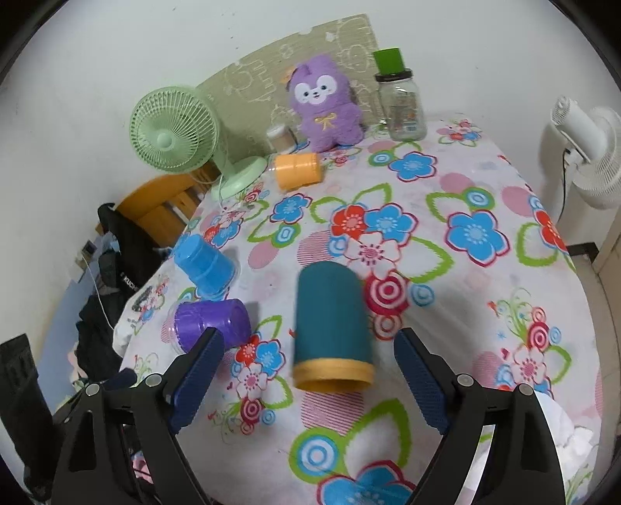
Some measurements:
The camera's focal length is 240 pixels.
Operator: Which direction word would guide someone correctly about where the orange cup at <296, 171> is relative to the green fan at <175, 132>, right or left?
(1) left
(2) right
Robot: (2)
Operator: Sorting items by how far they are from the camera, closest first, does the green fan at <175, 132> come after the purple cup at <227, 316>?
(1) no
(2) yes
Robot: (2)
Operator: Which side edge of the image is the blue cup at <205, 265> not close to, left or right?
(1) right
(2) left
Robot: (1)
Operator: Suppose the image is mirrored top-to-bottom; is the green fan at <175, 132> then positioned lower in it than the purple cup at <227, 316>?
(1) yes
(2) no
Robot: (1)
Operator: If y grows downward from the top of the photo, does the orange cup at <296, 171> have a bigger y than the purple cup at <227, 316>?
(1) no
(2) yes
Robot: (1)
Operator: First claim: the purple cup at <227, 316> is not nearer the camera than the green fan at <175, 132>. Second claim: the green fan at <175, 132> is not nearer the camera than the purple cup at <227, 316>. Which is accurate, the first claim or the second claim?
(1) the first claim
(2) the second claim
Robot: (2)
